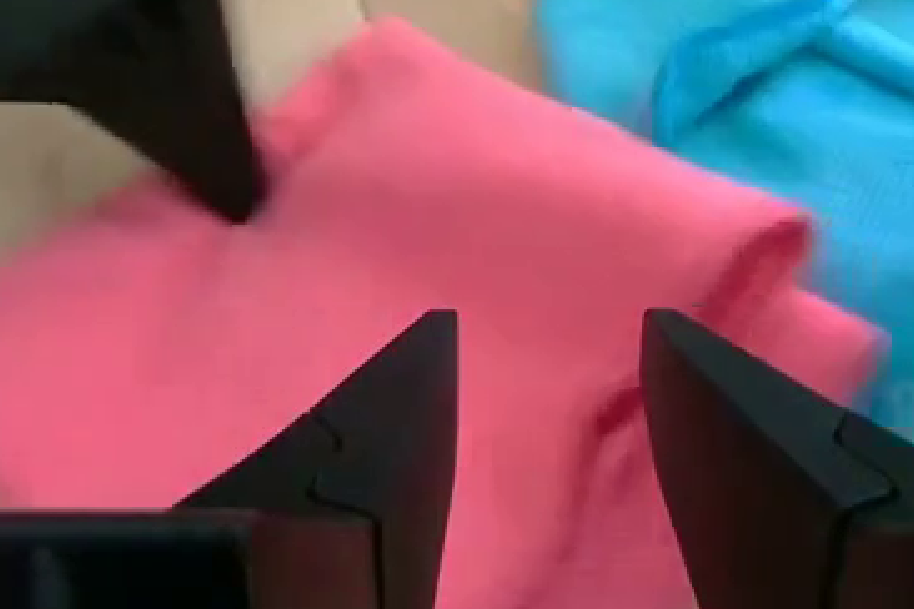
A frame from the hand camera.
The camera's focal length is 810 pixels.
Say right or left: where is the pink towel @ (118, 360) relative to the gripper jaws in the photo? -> left
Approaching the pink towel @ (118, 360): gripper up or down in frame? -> down
